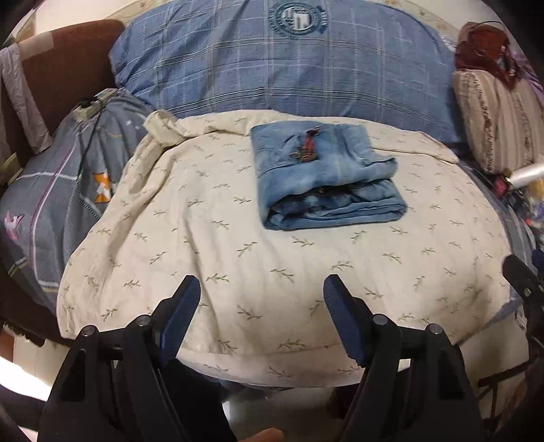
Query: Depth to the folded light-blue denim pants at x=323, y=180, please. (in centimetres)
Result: 22.3 centimetres.
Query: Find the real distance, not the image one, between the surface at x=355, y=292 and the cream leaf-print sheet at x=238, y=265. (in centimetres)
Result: 13.0 centimetres.
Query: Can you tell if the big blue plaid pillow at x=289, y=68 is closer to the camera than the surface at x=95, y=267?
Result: Nope.
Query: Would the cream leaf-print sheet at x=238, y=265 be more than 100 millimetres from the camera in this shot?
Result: Yep.
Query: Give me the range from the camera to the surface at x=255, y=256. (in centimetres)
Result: 22.9 centimetres.
